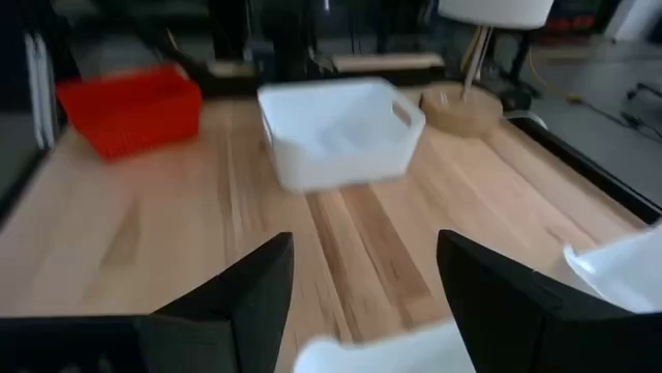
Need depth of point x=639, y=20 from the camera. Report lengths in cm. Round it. Approx. 412 centimetres
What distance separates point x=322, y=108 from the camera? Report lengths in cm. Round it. Approx. 50 centimetres
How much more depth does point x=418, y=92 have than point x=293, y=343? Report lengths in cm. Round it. Approx. 40 centimetres
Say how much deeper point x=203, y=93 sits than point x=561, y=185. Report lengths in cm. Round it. Approx. 13 centimetres
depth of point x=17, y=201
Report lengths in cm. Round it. Approx. 38 centimetres
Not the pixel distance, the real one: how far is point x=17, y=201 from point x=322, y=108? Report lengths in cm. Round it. Approx. 39 centimetres
